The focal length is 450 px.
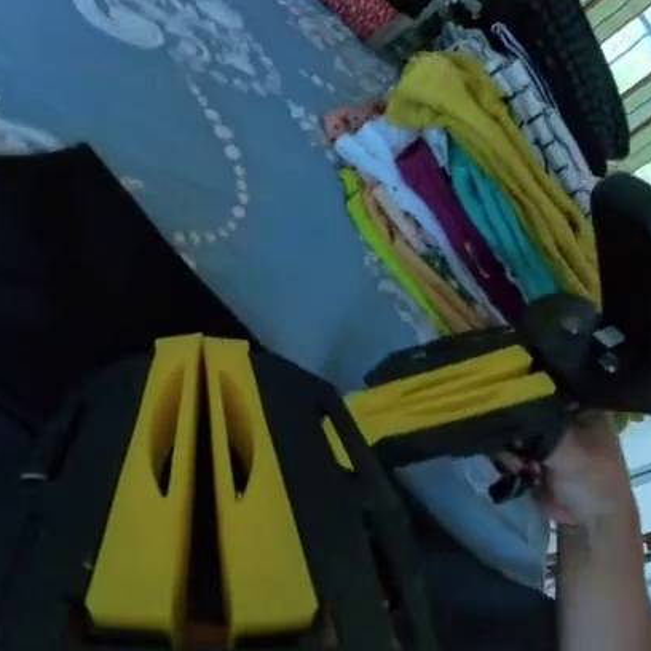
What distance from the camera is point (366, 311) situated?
1.187 feet

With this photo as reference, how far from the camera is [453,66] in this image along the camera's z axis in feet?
1.32

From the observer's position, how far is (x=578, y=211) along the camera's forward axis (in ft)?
1.22

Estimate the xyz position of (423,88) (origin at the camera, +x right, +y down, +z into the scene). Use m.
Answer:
(0.088, -0.191, 0.344)

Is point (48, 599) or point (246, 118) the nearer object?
point (48, 599)

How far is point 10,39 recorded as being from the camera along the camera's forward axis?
22.6cm

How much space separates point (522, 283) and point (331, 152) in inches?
8.89

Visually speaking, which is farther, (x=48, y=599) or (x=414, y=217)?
(x=414, y=217)

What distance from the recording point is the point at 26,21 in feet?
0.80

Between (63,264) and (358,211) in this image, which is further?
(358,211)

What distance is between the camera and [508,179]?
1.148ft

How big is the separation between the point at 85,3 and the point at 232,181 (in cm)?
22.9

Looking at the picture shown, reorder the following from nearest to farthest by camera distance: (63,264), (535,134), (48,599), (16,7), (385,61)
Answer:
(48,599)
(63,264)
(16,7)
(535,134)
(385,61)

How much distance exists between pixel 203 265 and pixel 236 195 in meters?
0.08

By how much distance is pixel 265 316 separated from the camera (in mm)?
277

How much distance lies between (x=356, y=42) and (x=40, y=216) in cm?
83.1

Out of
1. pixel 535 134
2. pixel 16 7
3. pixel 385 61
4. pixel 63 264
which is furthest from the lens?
pixel 385 61

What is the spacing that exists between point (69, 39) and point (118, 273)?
226 millimetres

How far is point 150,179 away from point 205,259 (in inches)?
2.52

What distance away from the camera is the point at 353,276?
370 millimetres

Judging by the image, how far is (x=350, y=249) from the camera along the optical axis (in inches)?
15.15

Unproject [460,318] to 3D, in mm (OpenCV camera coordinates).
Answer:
(129, -8, 428)

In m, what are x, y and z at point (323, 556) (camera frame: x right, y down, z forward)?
(0.001, 0.038, 0.069)
